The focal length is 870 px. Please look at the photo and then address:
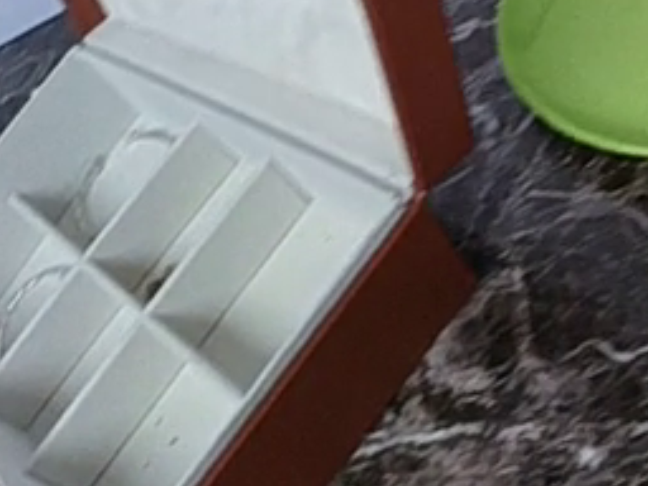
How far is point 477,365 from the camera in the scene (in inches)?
11.86

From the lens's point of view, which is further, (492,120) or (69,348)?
(69,348)

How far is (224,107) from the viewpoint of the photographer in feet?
1.11

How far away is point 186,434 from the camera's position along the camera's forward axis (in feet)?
1.11

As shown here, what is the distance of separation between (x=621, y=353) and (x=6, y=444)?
246 millimetres

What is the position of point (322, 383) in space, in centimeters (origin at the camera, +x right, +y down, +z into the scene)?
(0.0, 4.5, 27.7)

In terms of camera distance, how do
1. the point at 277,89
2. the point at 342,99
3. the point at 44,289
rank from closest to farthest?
the point at 342,99 < the point at 277,89 < the point at 44,289

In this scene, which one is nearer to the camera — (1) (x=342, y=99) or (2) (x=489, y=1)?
(1) (x=342, y=99)

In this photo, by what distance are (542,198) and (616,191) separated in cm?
2.9

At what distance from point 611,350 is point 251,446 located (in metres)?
0.12

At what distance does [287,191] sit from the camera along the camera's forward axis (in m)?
0.36

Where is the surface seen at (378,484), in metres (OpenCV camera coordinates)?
(0.020, 0.084, 0.295)

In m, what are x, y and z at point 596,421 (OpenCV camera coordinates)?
(0.090, 0.057, 0.271)

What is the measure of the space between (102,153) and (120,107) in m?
0.03

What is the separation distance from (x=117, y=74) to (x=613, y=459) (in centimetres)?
28.6

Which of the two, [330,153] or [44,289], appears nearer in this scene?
[330,153]

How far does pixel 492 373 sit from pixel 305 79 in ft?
0.41

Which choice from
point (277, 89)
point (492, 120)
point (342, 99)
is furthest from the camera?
point (492, 120)

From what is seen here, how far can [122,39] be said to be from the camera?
39.6cm

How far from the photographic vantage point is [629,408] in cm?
26.8

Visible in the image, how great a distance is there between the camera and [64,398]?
14.89 inches

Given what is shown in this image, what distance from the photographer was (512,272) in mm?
313

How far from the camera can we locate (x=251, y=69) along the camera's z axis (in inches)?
13.36
